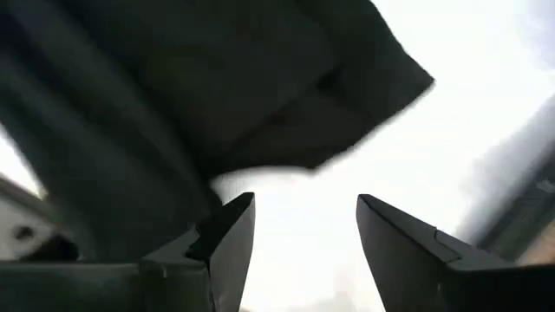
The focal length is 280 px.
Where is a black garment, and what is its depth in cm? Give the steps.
Position in the image: (166, 92)
Endpoints: (8, 130), (368, 130)
Size in pixels = 368 - 8 = 360 px
Physical size ~ 24.0 cm
Distance from the camera = focal length * physical size / size in pixels = 280 * 24.0 / 360 = 18.7 cm
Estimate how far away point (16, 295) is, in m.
0.034
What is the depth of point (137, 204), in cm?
19.2
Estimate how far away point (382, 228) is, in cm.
8.3
